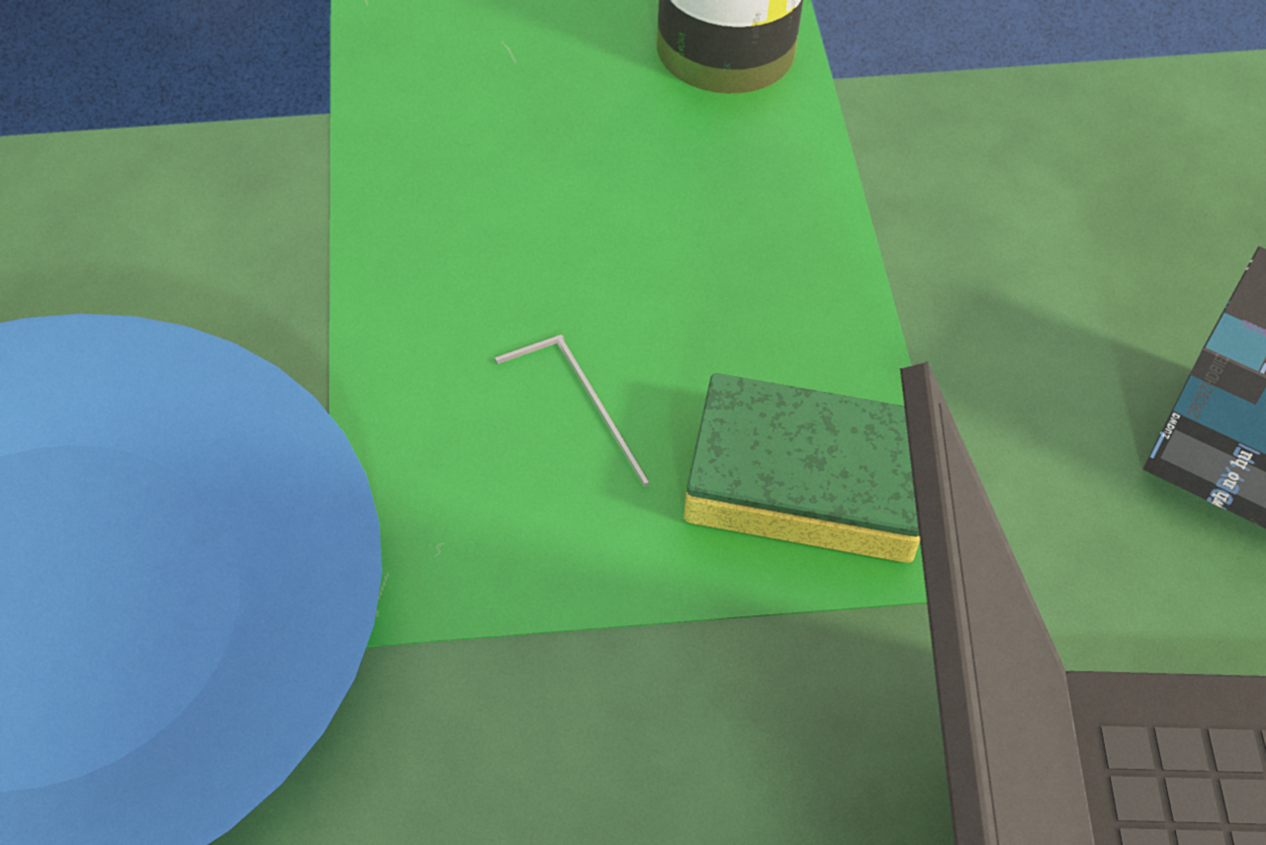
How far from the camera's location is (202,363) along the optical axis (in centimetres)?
64.3

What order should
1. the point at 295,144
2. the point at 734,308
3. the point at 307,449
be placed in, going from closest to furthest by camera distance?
the point at 307,449, the point at 734,308, the point at 295,144

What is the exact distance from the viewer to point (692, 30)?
2.472ft

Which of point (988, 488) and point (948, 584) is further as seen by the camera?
point (988, 488)

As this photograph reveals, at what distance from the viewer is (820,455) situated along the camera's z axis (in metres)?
0.617

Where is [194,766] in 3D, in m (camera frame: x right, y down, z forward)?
(-0.149, 0.117, 0.545)

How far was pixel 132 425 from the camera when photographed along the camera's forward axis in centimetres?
63.6

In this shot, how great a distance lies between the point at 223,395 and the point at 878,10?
1.361 m

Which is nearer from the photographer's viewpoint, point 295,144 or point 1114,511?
point 1114,511

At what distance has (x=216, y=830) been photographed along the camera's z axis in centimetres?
52.2

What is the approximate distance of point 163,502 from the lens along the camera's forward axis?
0.619m

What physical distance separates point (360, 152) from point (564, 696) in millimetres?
295

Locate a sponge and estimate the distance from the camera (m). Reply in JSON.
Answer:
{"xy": [804, 468], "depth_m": 0.613}

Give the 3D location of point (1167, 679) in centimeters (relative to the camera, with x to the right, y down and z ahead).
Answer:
(19.3, 9.2, 57.8)

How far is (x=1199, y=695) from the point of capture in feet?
1.886

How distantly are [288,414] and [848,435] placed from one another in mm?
219

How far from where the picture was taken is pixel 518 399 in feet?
2.163

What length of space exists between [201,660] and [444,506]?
10.9cm
